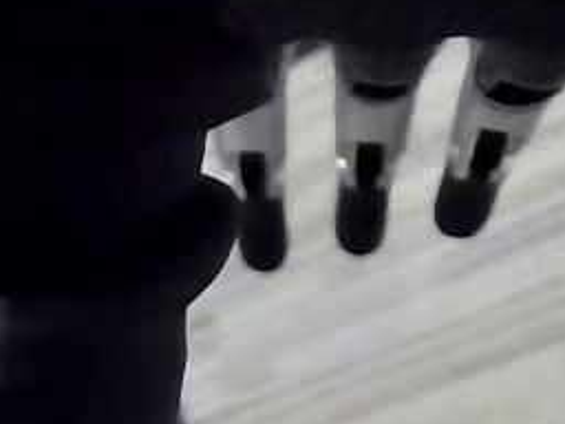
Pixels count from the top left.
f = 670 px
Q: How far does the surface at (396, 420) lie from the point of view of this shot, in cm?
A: About 58.7 cm
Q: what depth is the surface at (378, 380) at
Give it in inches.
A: About 24.2 in
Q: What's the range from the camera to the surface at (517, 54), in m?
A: About 0.098 m
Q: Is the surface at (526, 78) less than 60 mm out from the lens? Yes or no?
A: No
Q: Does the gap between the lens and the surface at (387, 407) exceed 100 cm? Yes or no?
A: No
